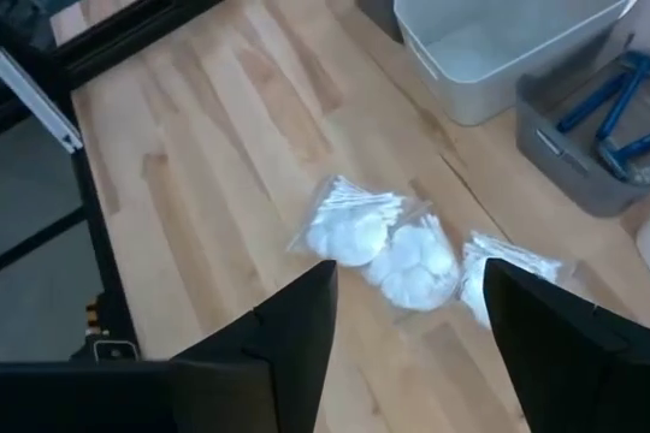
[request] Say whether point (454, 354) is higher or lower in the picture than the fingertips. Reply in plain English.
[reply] In the picture, point (454, 354) appears lower than the fingertips.
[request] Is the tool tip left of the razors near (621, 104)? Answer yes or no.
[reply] Yes
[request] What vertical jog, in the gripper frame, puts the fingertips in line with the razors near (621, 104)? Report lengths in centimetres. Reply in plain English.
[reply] Around 2.5 cm up, I think.
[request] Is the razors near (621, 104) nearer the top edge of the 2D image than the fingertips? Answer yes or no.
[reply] Yes.
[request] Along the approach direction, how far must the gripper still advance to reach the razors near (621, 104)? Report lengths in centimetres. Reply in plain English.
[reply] About 28.3 cm along the axis.
